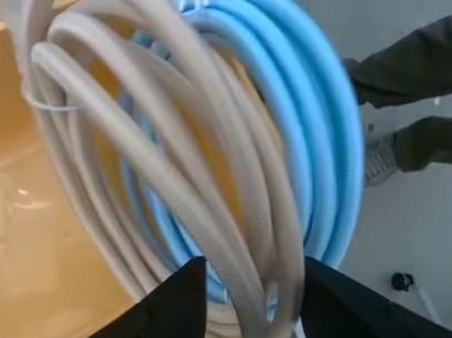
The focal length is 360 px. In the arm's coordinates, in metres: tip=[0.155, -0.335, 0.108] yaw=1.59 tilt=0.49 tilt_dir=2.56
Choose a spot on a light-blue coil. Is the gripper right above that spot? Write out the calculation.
Light-blue coil: at (303, 146)
Where the gripper would land: (249, 268)
Error right in the image: about 0.011 m
Error up in the image: about 0.035 m
Image right, in the arm's axes = (cos(yaw), sin(yaw)) = (cos(1.59), sin(1.59)) = (-0.019, 1.000)
Image up, in the arm's axes = (-sin(yaw), cos(yaw)) = (-1.000, -0.019)
Move = error right * image right + error up * image up = 0.011 * (-0.019, 1.000) + 0.035 * (-1.000, -0.019) = (-0.035, 0.010) m
Target = tip + move = (0.155, -0.335) + (-0.035, 0.010) = (0.120, -0.325) m
Distance to move = sqrt((-0.035)^2 + 0.010^2) = 0.036 m
Lined up (within 0.02 m)? 0.036 >= 0.02, so no
